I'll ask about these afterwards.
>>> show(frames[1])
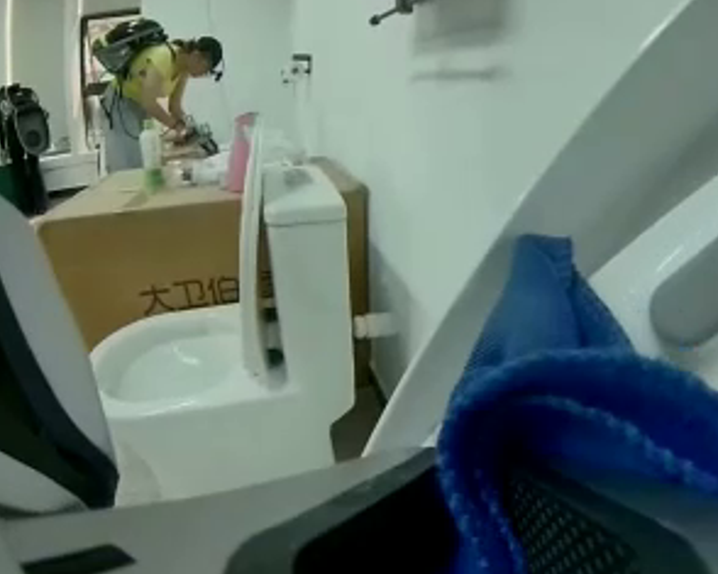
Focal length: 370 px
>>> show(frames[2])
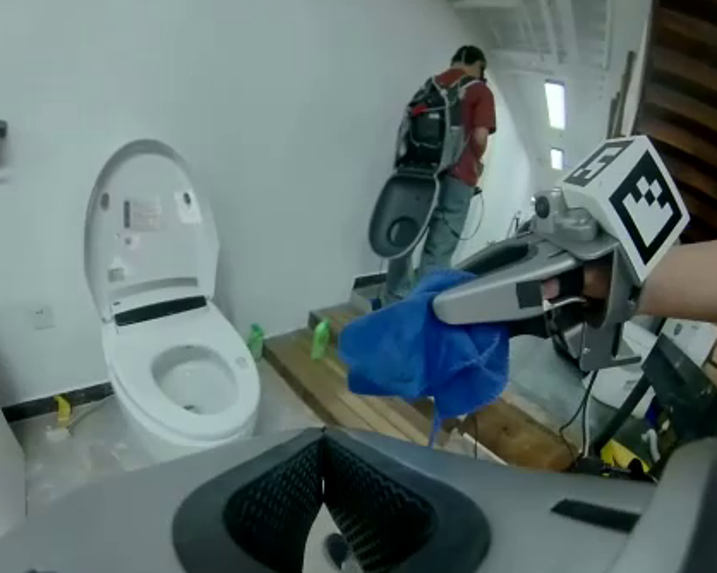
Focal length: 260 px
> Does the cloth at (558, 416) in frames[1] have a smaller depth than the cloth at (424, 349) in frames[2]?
Yes
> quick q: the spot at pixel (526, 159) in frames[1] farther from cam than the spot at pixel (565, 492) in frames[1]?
Yes
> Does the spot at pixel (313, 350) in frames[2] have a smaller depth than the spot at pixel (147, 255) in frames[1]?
No
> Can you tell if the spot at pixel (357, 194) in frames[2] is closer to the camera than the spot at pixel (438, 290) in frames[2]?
No
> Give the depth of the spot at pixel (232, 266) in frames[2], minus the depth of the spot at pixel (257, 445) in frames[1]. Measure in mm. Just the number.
300
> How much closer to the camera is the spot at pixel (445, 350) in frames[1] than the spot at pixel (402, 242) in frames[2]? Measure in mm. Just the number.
1045
